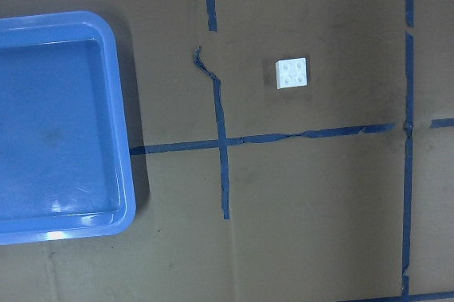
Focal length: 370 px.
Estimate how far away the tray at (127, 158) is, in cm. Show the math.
Physical span ≈ 26.6 cm
Opposite edges: (20, 18), (41, 241)
Span in pixels = √((41 − 20)² + (241 − 18)²) = 224 px
Depth = focal length × physical span ÷ span in pixels = 370 × 26.6 ÷ 224 = 43.9 cm
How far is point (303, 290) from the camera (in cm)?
51.3
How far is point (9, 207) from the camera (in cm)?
48.9
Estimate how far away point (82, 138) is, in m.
0.471
